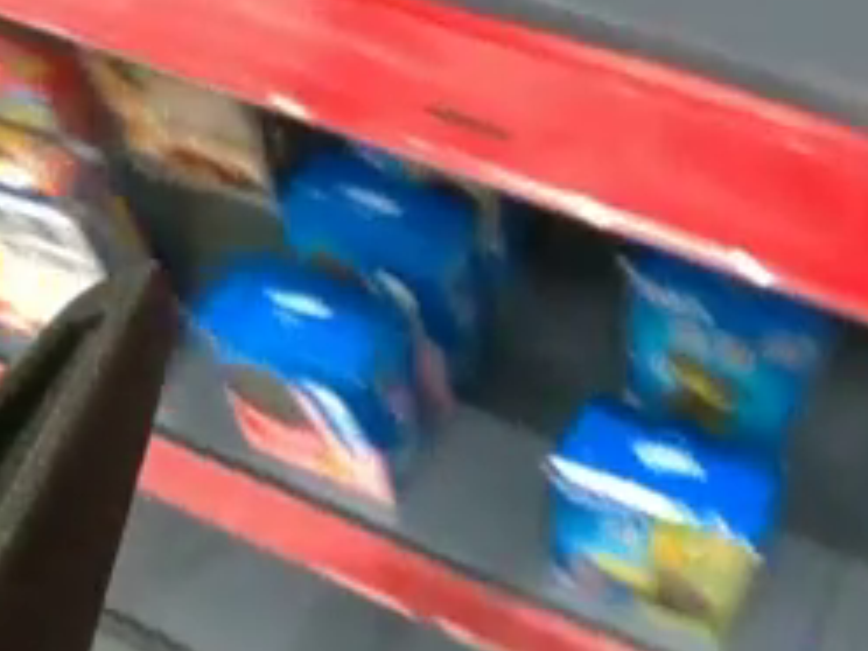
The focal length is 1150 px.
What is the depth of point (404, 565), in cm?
64.4
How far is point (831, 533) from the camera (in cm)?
63.2
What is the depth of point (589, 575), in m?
0.59
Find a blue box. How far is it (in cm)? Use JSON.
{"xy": [663, 495], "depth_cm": 51.2}
